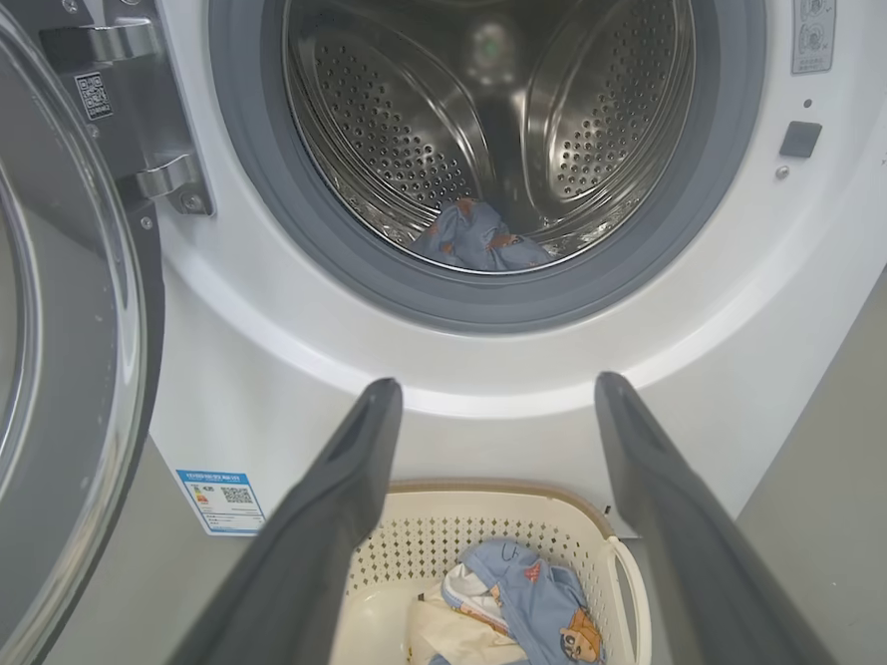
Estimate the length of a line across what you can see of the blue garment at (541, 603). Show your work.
True size ≈ 7.5 cm
Endpoints: (507, 627), (578, 580)
Size in the image = sqrt((578 - 507)^2 + (627 - 580)^2) = 85 px
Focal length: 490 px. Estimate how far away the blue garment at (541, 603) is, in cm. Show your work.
Depth = focal length * true size / size in the image = 490 * 7.5 / 85 = 43.2 cm
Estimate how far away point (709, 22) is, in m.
0.276
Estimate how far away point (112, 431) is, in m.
0.181
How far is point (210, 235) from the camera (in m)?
0.324
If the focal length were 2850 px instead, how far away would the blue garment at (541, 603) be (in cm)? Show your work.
Depth = focal length * true size / size in the image = 2850 * 7.5 / 85 = 251.5 cm
